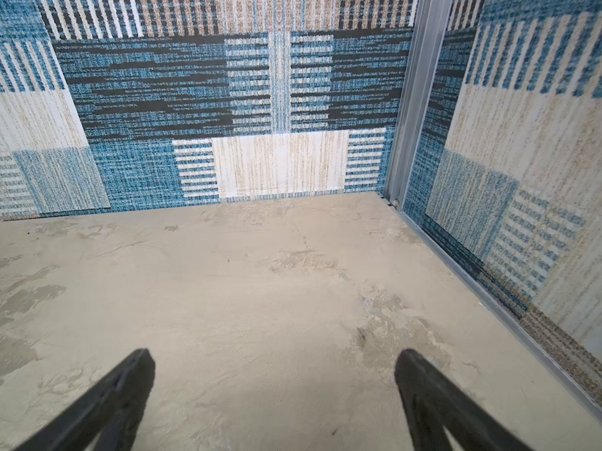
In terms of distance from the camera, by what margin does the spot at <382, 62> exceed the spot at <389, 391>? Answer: Looks like 8.9 inches.
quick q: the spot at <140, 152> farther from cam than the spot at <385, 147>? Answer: Nope
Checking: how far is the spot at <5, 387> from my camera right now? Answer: 7.5 inches, roughly.
